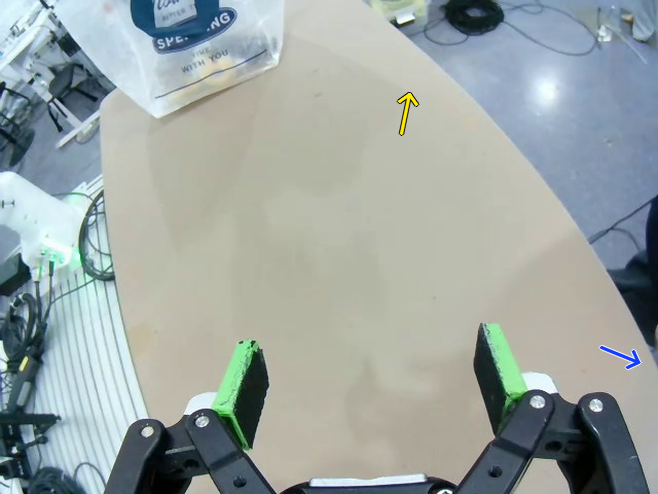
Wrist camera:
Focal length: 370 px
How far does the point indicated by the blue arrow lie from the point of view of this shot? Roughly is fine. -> Seen from the camera, the point indicated by the blue arrow lies at a depth of 12 in.
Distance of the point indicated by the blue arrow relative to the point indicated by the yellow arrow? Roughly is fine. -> The point indicated by the blue arrow lies at a distance from the point indicated by the yellow arrow of about 19 in.
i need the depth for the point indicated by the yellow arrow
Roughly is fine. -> Relative to the camera, the point indicated by the yellow arrow sits at a depth of 21 in.
